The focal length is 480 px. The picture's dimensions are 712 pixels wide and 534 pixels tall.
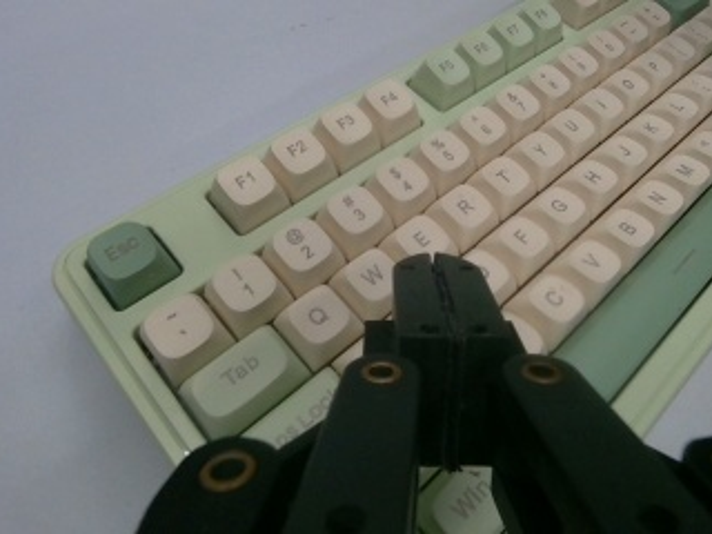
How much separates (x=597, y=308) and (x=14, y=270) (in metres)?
0.190

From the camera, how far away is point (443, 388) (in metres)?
0.072

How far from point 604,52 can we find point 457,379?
0.574 feet

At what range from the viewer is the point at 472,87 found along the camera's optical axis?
0.177 metres

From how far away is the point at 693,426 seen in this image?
14.0 centimetres

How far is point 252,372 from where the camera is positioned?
0.117 meters

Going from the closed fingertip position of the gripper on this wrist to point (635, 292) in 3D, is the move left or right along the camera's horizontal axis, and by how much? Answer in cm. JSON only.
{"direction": "right", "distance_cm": 6.4}

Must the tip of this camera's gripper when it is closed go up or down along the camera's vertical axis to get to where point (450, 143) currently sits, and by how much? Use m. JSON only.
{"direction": "up", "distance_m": 0.048}

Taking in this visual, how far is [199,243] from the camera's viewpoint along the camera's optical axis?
0.141 m

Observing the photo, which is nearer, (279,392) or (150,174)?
(279,392)

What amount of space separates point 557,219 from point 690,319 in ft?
0.155

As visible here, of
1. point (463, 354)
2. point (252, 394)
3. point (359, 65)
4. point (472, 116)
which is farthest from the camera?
point (359, 65)

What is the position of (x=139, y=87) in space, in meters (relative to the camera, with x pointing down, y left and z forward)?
(-0.082, 0.098, 0.224)

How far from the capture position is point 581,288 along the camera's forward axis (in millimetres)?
133

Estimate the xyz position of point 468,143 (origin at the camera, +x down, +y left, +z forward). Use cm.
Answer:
(-4.1, -3.8, 16.0)

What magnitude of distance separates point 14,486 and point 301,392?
0.085 metres

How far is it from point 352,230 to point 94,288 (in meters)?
0.071

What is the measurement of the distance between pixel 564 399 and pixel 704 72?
0.197 m

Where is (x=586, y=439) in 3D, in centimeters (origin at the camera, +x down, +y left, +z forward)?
(1.9, -2.6, 5.3)

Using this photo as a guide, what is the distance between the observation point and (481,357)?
71mm

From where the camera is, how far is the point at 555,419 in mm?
56

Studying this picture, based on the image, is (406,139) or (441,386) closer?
(441,386)

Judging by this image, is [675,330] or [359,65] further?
[359,65]

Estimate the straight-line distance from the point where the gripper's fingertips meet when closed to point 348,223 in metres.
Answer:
0.037

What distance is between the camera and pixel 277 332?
0.415 ft

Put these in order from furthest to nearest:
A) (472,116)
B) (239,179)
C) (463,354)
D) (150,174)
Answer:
1. (150,174)
2. (472,116)
3. (239,179)
4. (463,354)

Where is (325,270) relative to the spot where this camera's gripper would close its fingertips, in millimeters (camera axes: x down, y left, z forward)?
(-7, 24, 22)
